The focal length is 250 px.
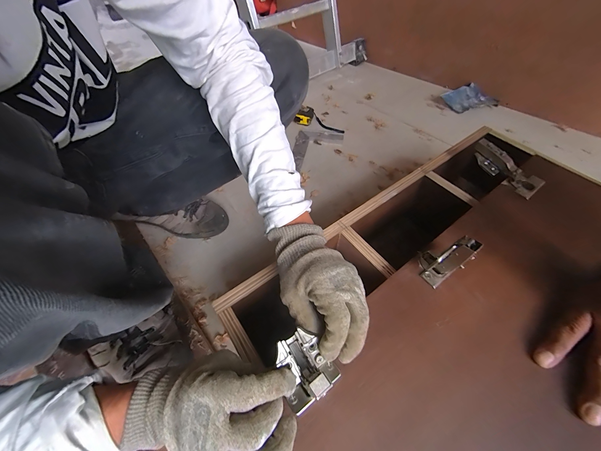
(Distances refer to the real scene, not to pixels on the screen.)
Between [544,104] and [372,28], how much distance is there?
0.73 meters

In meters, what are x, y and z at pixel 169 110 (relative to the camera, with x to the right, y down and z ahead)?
(-0.178, -0.156, 0.344)

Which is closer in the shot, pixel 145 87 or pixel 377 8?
pixel 145 87

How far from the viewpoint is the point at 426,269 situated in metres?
0.33

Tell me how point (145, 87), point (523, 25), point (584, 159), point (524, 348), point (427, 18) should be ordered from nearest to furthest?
point (524, 348) → point (145, 87) → point (584, 159) → point (523, 25) → point (427, 18)

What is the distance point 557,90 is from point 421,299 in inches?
45.78

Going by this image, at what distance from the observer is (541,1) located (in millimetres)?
679

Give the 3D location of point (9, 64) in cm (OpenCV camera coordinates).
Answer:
(-17.4, -9.6, 15.1)

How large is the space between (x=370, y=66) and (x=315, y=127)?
508mm

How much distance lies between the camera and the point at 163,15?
0.731ft

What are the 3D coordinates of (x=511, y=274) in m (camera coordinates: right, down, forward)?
(0.277, 0.065, 0.331)

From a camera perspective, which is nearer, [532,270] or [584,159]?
[532,270]

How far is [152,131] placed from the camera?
13.32 inches

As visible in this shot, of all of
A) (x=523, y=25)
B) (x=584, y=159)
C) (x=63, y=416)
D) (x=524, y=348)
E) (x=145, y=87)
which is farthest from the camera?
(x=523, y=25)

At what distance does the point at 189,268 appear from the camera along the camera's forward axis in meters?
0.53

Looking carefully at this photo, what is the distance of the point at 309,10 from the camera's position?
81.8 centimetres

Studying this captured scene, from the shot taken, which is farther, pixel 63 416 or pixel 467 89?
pixel 467 89

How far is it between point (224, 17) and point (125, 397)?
14.97 inches

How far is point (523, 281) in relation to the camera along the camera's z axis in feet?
1.06

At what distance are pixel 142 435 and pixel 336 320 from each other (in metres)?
0.20

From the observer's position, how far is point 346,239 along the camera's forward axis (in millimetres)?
393

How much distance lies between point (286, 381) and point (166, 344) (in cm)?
23.5

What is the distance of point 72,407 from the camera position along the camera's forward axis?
0.711 ft
